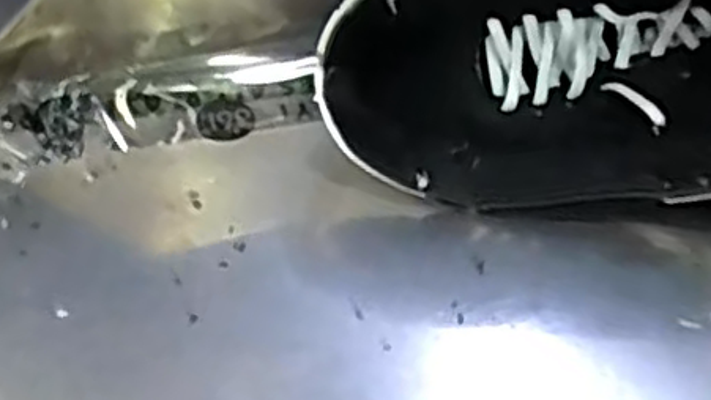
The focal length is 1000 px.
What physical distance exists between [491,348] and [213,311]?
0.409 feet

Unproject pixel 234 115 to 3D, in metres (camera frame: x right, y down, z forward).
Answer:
(-0.071, -0.049, 0.577)

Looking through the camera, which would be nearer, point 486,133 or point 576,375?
point 576,375

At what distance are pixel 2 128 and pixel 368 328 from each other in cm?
26.7

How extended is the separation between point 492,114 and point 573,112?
4.1 cm

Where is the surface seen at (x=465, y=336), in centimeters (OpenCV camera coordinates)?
(4.8, 6.0, 45.4)

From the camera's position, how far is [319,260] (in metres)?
0.49

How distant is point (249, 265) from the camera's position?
484mm

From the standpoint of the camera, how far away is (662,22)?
537 millimetres

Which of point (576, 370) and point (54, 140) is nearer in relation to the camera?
point (576, 370)

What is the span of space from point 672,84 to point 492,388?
0.21 meters

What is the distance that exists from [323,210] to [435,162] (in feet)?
0.21

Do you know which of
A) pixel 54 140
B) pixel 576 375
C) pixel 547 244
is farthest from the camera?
pixel 54 140

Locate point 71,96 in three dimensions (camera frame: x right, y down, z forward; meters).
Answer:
(-0.168, -0.061, 0.576)

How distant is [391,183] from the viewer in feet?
1.72

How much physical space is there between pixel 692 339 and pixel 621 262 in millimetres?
54

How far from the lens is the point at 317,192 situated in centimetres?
52.9

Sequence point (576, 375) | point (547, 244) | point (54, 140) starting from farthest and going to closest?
point (54, 140), point (547, 244), point (576, 375)

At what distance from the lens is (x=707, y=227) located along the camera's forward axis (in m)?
0.52

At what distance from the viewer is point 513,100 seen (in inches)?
20.93

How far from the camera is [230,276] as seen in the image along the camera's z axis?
0.48 meters

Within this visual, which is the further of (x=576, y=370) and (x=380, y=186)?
(x=380, y=186)

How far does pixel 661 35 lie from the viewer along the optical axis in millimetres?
547
